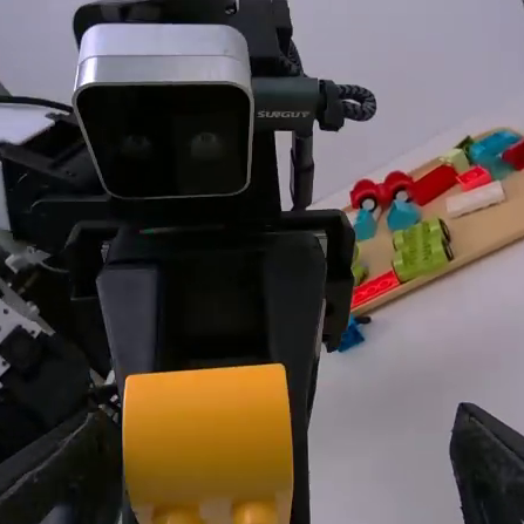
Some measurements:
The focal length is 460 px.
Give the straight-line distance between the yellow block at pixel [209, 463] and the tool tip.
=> 0.019 m
